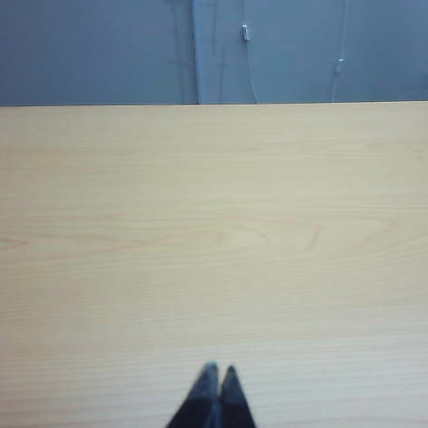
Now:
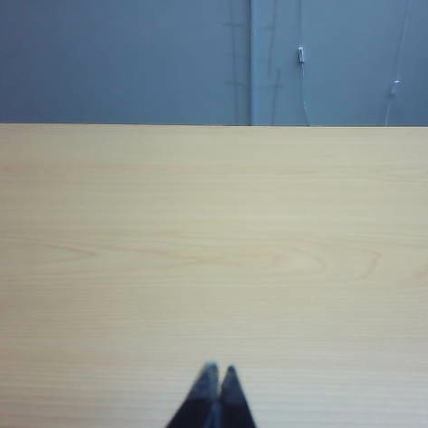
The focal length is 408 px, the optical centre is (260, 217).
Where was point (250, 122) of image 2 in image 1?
[197, 101]
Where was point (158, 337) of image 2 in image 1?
[98, 323]
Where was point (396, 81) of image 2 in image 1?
[340, 60]
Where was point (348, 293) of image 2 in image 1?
[291, 266]
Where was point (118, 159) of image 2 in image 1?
[51, 142]
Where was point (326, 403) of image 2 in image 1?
[270, 372]
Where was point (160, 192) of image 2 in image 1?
[98, 175]
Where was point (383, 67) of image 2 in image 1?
[327, 44]
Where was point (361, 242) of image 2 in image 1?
[304, 217]
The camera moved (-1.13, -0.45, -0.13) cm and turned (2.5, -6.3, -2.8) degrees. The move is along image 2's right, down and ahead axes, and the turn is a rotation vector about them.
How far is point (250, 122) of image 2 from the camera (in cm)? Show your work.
In image 1: (197, 101)
Lens distortion: small
Without the rotation = (197, 101) rotated by (-2.5, 6.3, 2.8) degrees = (248, 119)
Disparity in y = 119 - 122 = -3 px, too small to triangulate
Estimated depth ≈ 206.3 cm
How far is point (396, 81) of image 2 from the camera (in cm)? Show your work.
In image 1: (340, 60)
Lens distortion: small
Without the rotation = (340, 60) rotated by (-2.5, 6.3, 2.8) degrees = (393, 81)
Disparity in x = 393 - 396 = -3 px, too small to triangulate
Estimated depth ≈ 194.2 cm
